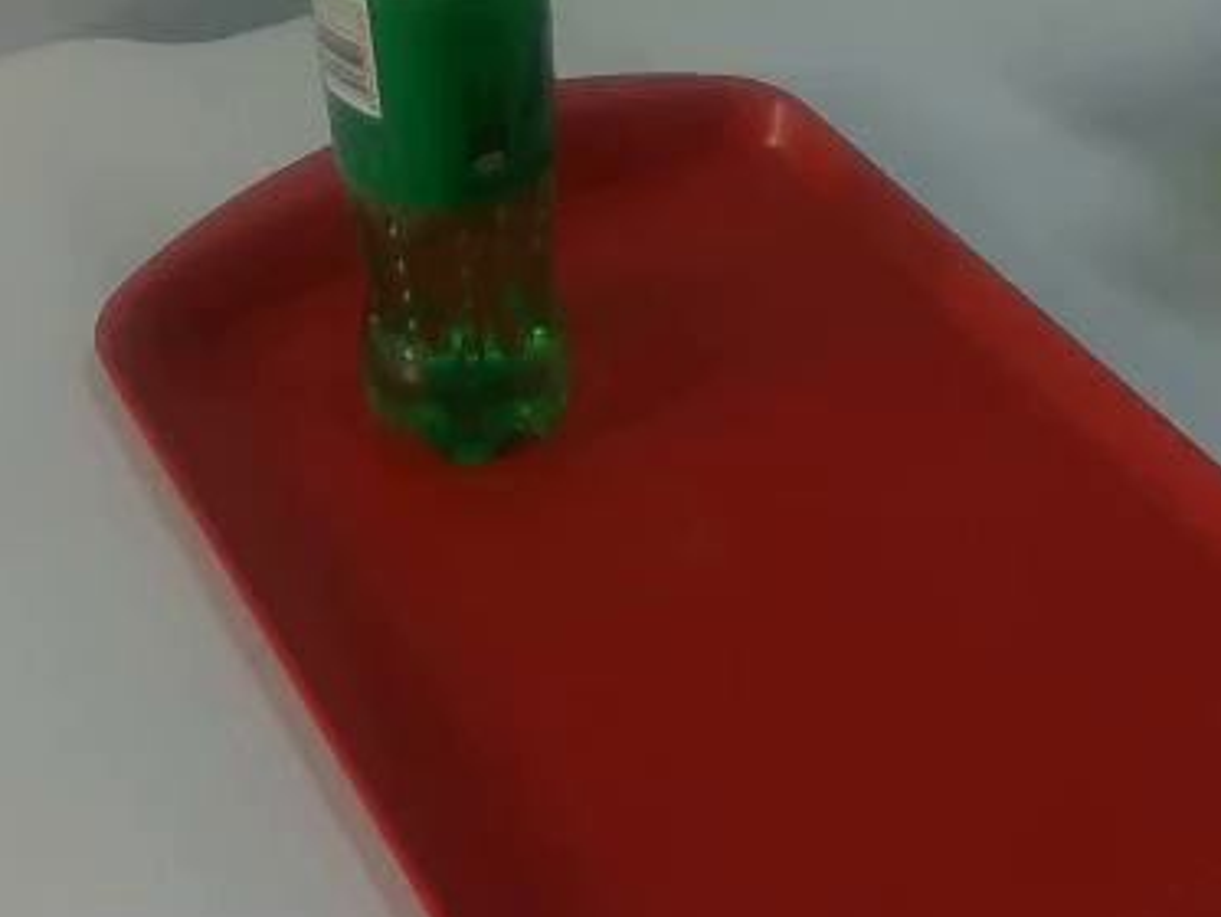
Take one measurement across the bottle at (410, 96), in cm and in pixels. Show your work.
True size ~ 5.6 cm
Edge pixels: (328, 101), (550, 88)
Size in the image = sqrt((550 - 328)**2 + (101 - 88)**2) = 222 px
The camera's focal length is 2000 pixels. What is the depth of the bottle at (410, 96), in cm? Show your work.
Depth = focal length * true size / size in the image = 2000 * 5.6 / 222 = 50.5 cm
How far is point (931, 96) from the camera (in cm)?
72.5
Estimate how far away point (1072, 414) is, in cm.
59.9
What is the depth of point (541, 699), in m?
0.528
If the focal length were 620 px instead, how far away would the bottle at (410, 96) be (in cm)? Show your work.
Depth = focal length * true size / size in the image = 620 * 5.6 / 222 = 15.6 cm
